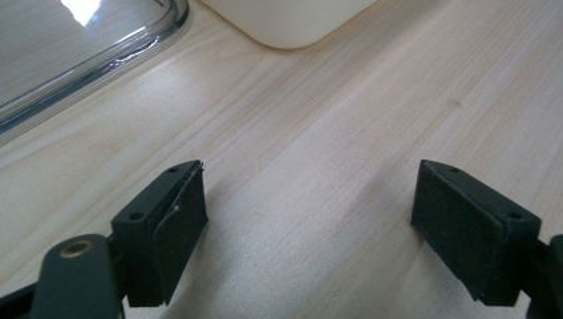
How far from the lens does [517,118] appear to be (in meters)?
0.13

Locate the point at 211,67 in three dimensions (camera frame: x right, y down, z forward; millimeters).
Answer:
(-34, -45, 141)

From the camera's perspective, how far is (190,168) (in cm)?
8.6

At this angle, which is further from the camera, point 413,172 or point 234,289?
point 413,172

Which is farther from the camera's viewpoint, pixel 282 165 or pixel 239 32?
pixel 239 32

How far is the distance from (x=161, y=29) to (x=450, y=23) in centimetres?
15.9

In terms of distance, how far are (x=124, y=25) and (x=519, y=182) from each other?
0.656ft

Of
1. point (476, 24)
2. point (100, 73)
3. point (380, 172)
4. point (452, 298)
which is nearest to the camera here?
point (452, 298)

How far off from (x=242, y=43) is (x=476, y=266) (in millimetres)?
136

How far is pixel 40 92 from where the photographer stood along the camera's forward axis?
131 millimetres

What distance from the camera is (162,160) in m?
0.12

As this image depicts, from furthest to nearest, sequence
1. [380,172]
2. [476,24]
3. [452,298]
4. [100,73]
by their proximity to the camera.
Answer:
[476,24] → [100,73] → [380,172] → [452,298]

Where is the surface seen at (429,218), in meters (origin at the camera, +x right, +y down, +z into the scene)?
(0.041, 0.016, 0.080)

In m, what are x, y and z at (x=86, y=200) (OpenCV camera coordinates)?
(-0.073, 0.015, 0.108)

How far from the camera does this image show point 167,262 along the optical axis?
6.8 centimetres

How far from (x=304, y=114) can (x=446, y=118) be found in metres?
0.06

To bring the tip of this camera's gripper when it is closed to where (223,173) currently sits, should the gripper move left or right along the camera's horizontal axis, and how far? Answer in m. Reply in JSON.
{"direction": "left", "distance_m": 0.032}

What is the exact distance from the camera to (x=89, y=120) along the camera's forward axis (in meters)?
0.12

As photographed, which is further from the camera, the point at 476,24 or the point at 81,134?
the point at 476,24

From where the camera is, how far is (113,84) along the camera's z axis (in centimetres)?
13.5

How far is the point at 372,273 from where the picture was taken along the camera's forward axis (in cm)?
9.6

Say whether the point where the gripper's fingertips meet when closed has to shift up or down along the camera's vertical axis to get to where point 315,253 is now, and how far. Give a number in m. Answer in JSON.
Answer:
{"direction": "down", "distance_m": 0.025}

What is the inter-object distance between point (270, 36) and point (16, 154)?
0.394 ft

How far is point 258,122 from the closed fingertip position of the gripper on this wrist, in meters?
0.03

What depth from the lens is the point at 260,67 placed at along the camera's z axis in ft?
0.46

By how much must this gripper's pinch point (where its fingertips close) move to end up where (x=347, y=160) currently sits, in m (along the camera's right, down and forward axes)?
(0.017, -0.007, 0.003)

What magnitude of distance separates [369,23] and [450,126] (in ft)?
0.24
